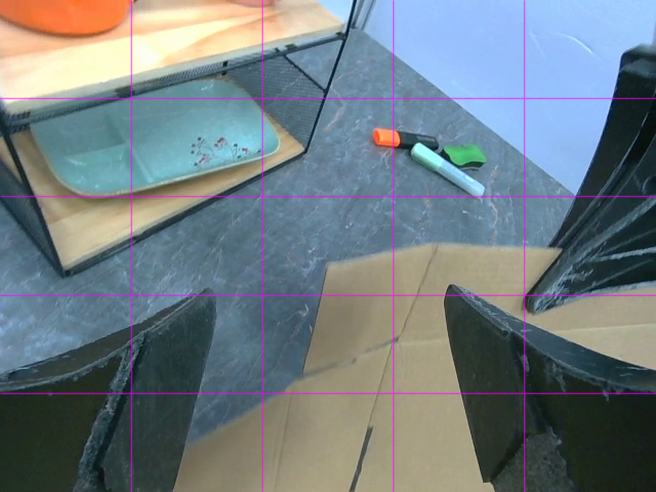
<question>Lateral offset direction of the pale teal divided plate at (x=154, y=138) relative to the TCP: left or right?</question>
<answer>left</answer>
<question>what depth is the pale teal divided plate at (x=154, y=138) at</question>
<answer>40.6 cm</answer>
